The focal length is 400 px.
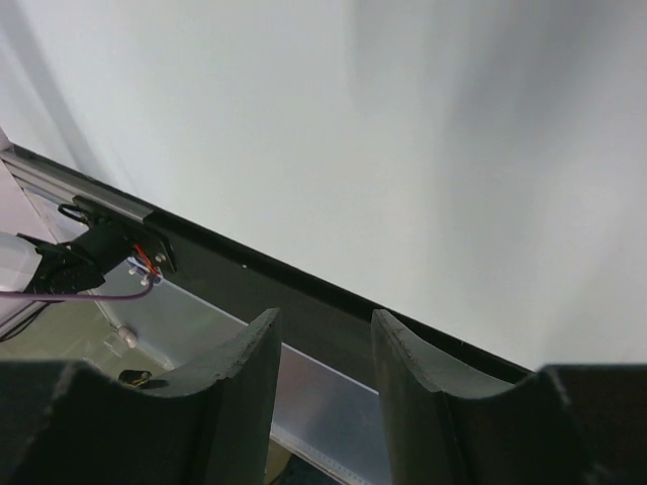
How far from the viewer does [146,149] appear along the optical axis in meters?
0.424

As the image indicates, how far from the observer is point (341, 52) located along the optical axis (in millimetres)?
242

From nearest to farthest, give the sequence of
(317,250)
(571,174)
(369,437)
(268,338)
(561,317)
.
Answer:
(268,338) < (571,174) < (561,317) < (317,250) < (369,437)

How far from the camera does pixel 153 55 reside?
32.7cm

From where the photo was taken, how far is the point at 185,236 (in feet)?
1.657

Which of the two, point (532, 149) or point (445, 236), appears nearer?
point (532, 149)

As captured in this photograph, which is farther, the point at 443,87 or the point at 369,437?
the point at 369,437

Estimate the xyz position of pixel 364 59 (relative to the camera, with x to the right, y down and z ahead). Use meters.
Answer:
(0.029, -0.121, 0.238)

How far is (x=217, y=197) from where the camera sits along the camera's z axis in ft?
1.352

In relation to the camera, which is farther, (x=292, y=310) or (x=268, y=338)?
(x=292, y=310)

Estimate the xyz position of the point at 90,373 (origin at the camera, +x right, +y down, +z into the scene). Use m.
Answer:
(-0.023, 0.011, 0.041)

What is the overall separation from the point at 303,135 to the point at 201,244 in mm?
246

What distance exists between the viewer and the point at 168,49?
0.314m

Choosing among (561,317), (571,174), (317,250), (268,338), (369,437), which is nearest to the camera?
(268,338)

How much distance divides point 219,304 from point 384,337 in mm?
479

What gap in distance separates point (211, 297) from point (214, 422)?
518mm

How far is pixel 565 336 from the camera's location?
0.960 ft

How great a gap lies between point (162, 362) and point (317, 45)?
3.127ft

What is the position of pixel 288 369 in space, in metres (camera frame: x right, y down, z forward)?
(-0.041, 0.161, 0.592)

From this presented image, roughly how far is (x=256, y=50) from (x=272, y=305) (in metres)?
0.296

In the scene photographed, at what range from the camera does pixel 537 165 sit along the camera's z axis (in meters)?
0.225

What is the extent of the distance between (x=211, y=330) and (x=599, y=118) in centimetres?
61.0

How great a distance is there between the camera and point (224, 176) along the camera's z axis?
0.383 metres
